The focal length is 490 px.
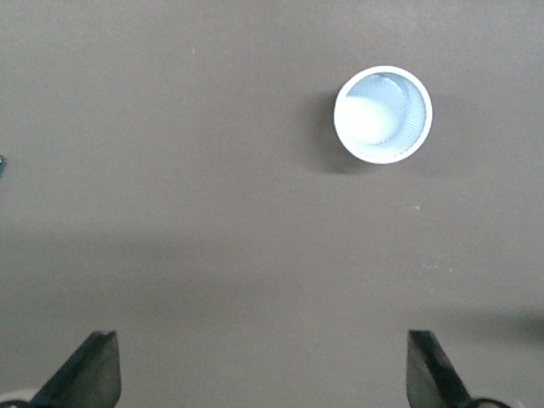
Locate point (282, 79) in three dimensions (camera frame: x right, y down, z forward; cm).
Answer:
(1.2, -13.9, 53.9)

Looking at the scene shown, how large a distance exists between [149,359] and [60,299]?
13.1 centimetres

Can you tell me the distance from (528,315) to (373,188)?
24.4 centimetres

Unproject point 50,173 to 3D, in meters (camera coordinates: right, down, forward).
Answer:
(-0.258, -0.036, 0.578)

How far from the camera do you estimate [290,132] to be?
0.552m

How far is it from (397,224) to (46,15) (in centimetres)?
46.0

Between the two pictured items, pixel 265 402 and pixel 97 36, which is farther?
pixel 265 402

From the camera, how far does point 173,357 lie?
620 millimetres

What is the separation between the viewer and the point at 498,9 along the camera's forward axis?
1.675 ft

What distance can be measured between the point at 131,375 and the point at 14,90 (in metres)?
0.369

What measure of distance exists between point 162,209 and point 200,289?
107 mm

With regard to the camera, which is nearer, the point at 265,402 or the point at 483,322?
the point at 483,322

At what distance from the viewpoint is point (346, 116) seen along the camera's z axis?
1.750 ft

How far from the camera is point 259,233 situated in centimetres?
57.9

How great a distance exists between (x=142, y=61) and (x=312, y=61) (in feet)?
0.618

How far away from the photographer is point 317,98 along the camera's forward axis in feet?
1.777

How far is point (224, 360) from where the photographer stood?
617 millimetres

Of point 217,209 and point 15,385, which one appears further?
point 15,385

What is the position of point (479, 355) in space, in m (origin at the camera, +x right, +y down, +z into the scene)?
(0.252, 0.183, 0.599)

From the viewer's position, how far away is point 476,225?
0.564 m

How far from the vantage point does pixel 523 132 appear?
538 mm

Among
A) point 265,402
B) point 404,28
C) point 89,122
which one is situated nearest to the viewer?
point 404,28

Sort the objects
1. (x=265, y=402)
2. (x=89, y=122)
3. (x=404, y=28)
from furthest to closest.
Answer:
(x=265, y=402) > (x=89, y=122) > (x=404, y=28)
